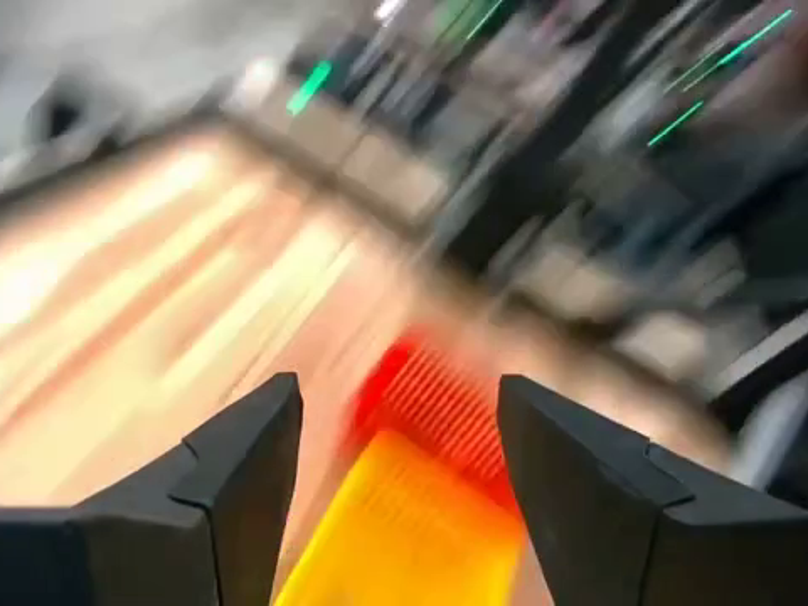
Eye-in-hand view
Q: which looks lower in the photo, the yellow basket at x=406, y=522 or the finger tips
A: The yellow basket at x=406, y=522 is lower in the photo.
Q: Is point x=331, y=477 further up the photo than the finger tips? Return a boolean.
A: False.
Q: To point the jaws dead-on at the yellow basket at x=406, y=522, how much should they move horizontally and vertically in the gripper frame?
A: It's 0.9 inches to the right and 8.1 inches down.
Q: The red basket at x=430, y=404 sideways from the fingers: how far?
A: That's 2.0 inches to the right.
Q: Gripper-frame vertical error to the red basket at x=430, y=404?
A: It's 7.1 inches down.
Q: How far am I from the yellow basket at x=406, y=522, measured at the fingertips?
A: 11.4 inches.
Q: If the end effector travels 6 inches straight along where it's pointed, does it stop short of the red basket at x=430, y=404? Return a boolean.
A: True
